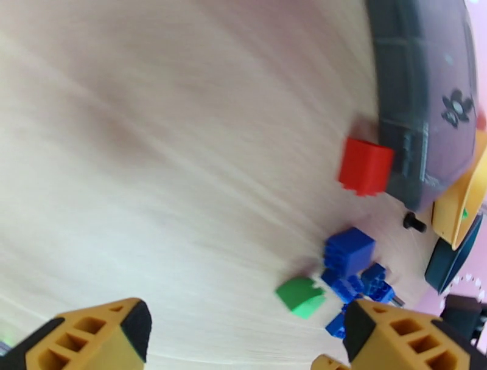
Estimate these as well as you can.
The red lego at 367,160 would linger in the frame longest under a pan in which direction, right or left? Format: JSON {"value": "right"}
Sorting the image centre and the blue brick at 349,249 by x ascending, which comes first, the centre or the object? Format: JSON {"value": "the centre"}
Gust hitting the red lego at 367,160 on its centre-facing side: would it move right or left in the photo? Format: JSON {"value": "right"}
